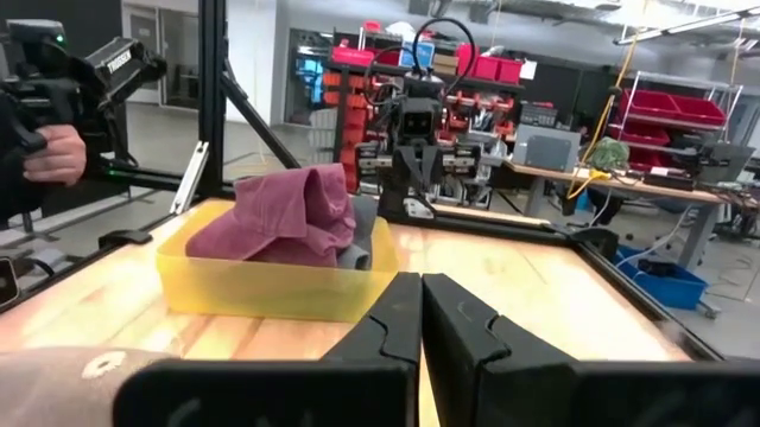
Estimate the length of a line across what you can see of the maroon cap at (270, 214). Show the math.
Actual size ≈ 8.7 cm
Edge pixels: (270, 174), (270, 261)
Size in pixels = 261 − 174 = 87 px
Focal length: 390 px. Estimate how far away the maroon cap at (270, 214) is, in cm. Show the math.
Distance = focal length × actual size / size in pixels = 390 × 8.7 / 87 = 39.0 cm
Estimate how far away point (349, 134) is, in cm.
230.1
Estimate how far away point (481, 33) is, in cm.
385.5
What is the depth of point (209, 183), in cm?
70.8
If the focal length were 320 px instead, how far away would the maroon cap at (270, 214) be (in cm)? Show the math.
Distance = focal length × actual size / size in pixels = 320 × 8.7 / 87 = 32.0 cm
